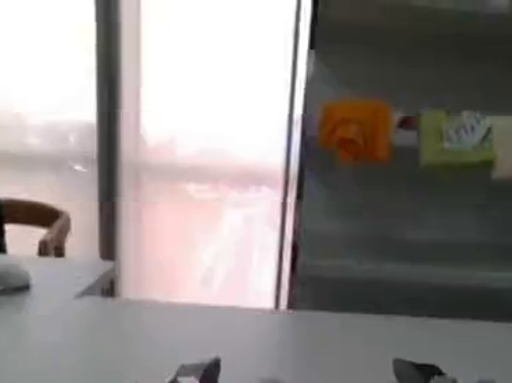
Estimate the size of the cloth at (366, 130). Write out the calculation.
Actual size ≈ 18.5 cm
Opposite edges: (319, 130), (392, 130)
Apparent size = 392 - 319 = 73 px
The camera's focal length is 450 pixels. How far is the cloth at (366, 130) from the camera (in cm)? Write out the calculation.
Distance = focal length * actual size / apparent size = 450 * 18.5 / 73 = 114.0 cm
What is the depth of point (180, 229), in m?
1.807
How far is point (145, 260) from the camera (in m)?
1.842
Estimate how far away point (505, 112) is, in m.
1.548
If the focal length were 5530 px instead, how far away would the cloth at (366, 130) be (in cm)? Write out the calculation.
Distance = focal length * actual size / apparent size = 5530 * 18.5 / 73 = 1401.4 cm
